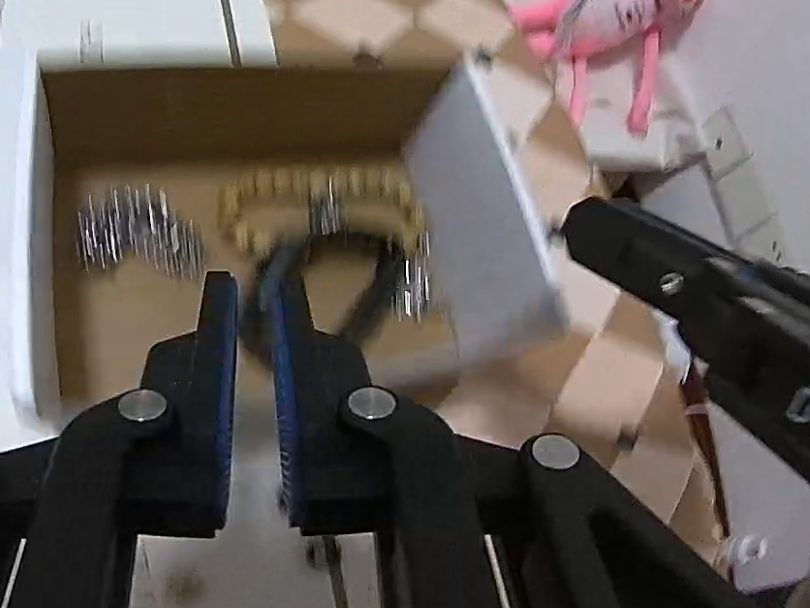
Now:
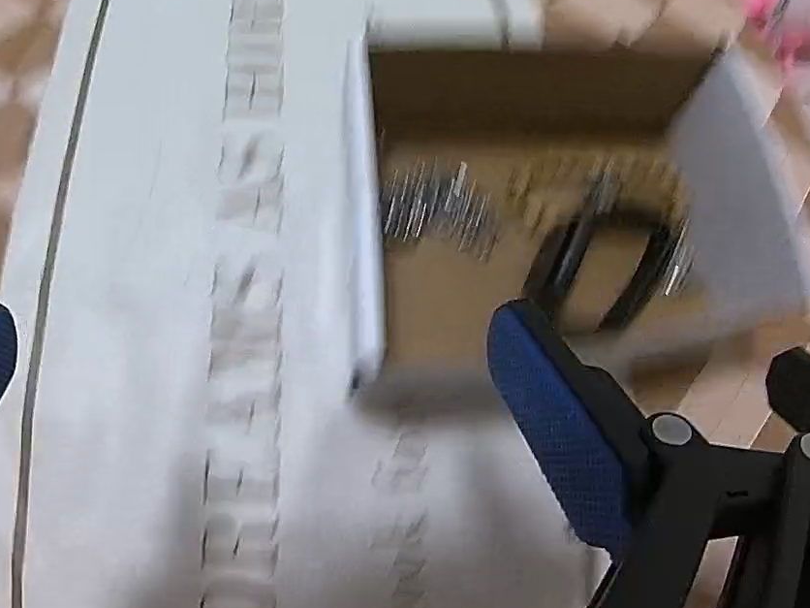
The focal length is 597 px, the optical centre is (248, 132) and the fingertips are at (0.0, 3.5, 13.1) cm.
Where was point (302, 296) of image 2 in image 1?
out of view
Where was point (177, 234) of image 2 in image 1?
out of view
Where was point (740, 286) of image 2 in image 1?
[488, 307]
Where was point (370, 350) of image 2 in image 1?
[19, 392]
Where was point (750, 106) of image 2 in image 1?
[488, 123]
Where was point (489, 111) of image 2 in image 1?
[192, 132]
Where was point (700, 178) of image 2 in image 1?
[439, 197]
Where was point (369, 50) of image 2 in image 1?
[43, 71]
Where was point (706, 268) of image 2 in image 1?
[449, 289]
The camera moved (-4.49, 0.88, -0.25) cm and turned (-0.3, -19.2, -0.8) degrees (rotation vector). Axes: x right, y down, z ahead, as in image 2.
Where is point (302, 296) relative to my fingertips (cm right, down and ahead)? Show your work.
Same point in image 1: out of view, so can't triangulate
Depth by eye ≈ 23.5 cm
Right of the camera ≈ 2.2 cm
Down from the camera ≈ 6.6 cm
From the fingertips = (right, down, depth) - fingertips = (2.2, 6.6, 23.5) - (0.0, 3.5, 13.1) = (2.2, 3.1, 10.4) cm
Would the fingertips close on that exact spot? no
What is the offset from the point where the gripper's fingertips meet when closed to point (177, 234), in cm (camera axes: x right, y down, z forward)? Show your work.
Same point in image 1: out of view, so can't triangulate
Depth by eye ≈ 25.4 cm
Right of the camera = (x - centre x) × depth / focal length = (177 - 248) × 25.4 / 597 = -3.0 cm
Down from the camera = (y - centre y) × depth / focal length = (234 - 132) × 25.4 / 597 = 4.3 cm
From the fingertips = (right, down, depth) - fingertips = (-3.0, 4.3, 25.4) - (0.0, 3.5, 13.1) = (-3.0, 0.8, 12.3) cm
Would the fingertips close on that exact spot? no
